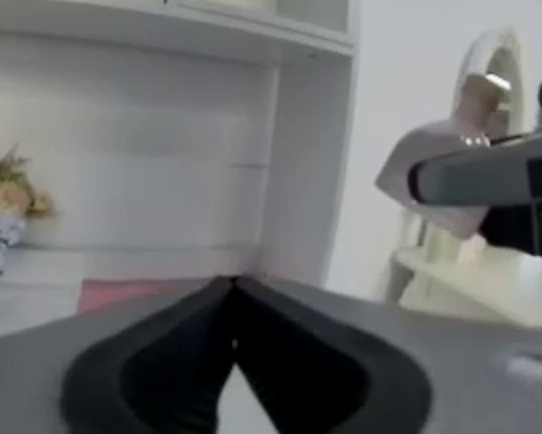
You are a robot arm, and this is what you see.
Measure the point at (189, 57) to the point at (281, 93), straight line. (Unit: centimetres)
22.9 centimetres
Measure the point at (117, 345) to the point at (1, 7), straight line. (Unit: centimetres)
49.7 centimetres
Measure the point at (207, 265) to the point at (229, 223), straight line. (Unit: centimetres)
11.9 centimetres
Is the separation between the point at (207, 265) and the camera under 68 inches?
yes
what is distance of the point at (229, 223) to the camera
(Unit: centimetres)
75.1 centimetres
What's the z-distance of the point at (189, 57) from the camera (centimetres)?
55.6 centimetres
